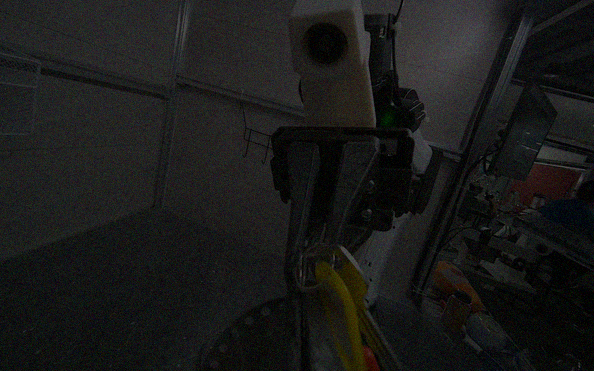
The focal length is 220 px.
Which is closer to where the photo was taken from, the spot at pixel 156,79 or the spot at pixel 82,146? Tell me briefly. The spot at pixel 82,146, by the look of it.
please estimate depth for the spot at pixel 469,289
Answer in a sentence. It's roughly 30.0 inches from the lens.
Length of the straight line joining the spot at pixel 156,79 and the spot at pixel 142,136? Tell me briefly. approx 7.5 inches
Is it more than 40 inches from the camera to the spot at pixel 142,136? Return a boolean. false
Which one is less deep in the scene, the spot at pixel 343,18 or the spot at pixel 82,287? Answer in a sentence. The closer one is the spot at pixel 343,18.
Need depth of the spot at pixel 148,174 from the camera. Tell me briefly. Close to 33.4 inches.
